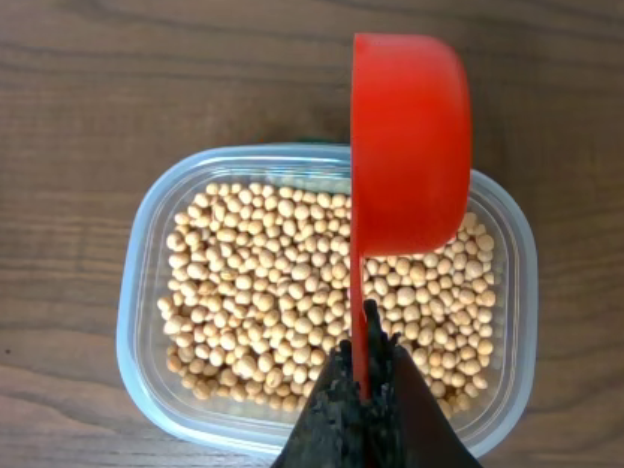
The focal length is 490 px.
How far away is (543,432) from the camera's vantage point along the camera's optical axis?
235mm

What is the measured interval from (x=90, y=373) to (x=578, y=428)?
253 millimetres

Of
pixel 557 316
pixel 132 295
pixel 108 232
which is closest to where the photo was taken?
pixel 132 295

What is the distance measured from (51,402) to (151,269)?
12.6cm

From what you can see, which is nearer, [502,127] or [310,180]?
[310,180]

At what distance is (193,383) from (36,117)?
192 millimetres

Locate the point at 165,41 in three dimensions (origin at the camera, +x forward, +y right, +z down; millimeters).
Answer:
(287, -85, -113)

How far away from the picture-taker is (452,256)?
0.658ft

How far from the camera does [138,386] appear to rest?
192 millimetres

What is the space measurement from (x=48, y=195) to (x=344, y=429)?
269mm

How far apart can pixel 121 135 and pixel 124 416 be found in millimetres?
153

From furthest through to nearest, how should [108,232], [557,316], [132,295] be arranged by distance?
1. [108,232]
2. [557,316]
3. [132,295]

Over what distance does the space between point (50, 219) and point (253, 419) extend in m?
0.172

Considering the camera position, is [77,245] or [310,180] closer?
[310,180]

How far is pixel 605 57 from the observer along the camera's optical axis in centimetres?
25.1

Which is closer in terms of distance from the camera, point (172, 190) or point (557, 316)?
point (172, 190)

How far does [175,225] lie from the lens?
0.207 m

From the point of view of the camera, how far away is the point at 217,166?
20.0cm

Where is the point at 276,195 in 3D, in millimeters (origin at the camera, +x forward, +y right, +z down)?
(211, -15, -17)

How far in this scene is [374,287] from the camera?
20.5 cm

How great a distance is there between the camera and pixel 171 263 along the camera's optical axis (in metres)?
0.206

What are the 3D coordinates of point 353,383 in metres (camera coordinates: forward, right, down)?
(0.085, 0.007, 0.026)

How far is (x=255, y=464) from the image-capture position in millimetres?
254
